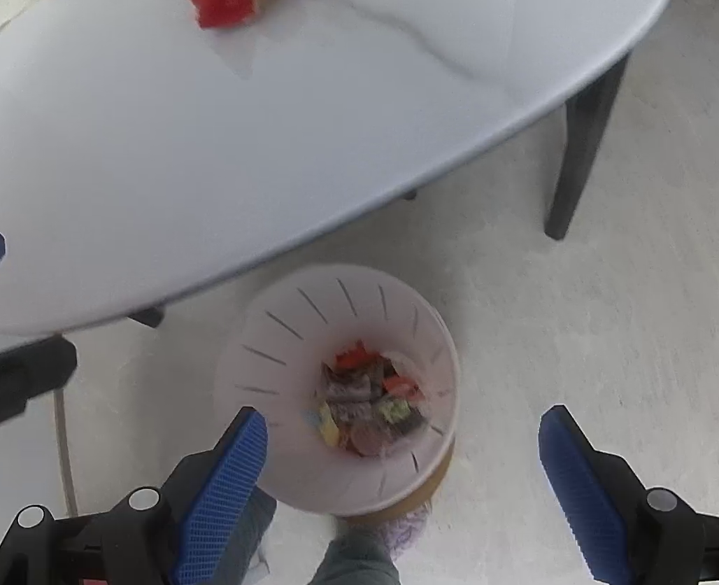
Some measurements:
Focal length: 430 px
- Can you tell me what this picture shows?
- A gripper with two fingers is seen from above, near a pale table with dark legs and a round, whitish bin holding some colourful wrappers.
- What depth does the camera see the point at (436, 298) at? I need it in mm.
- Approximately 946mm.
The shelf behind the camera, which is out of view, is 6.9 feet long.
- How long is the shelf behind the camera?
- 6.9 feet
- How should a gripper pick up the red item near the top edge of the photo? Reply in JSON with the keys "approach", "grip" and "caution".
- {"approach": "come down from above the table", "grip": "pinch it gently from both sides", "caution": "keep the fingers from scraping the table top"}
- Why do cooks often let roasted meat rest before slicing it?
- Resting helps the meat keep more of its juices when it is cut.
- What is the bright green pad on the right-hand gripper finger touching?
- The pad on the right-hand finger is blue, not green, and it isn't touching anything.
